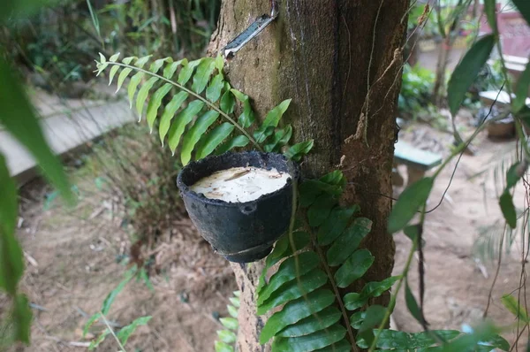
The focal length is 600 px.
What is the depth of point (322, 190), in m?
0.64
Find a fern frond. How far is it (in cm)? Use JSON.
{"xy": [193, 104], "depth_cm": 67.9}
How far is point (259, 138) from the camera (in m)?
0.65
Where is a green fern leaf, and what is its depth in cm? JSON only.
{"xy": [296, 312], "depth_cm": 60.9}
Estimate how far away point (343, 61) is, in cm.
61.4
